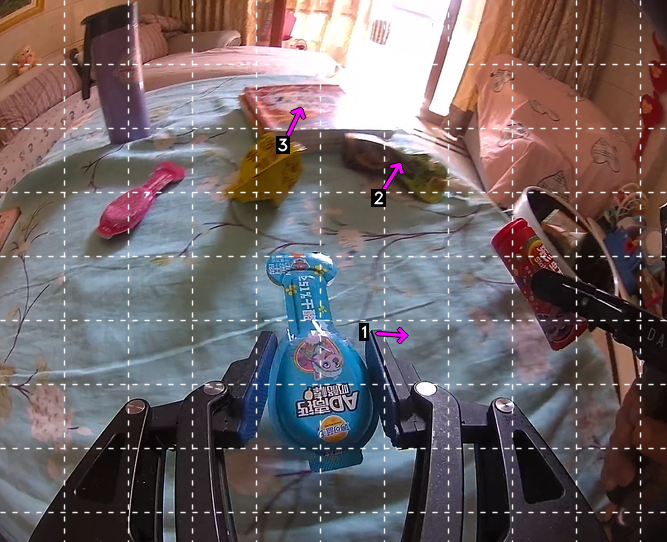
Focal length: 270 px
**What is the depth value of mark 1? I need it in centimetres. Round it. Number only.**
17

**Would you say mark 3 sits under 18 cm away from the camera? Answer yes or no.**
No.

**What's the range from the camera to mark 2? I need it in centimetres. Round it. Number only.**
26

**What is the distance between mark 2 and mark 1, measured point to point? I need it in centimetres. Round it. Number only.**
18

